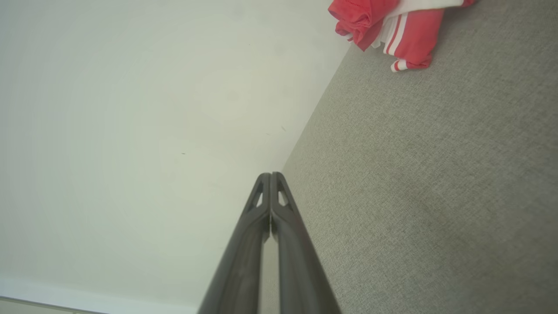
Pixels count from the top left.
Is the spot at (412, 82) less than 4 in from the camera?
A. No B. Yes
A

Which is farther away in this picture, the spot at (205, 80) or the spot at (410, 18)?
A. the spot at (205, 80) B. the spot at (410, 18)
A

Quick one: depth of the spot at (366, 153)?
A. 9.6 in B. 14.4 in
A

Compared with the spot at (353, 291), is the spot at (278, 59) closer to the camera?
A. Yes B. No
B

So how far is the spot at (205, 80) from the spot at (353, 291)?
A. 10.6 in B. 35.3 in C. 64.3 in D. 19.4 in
D

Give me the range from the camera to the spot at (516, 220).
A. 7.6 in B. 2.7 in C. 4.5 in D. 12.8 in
C

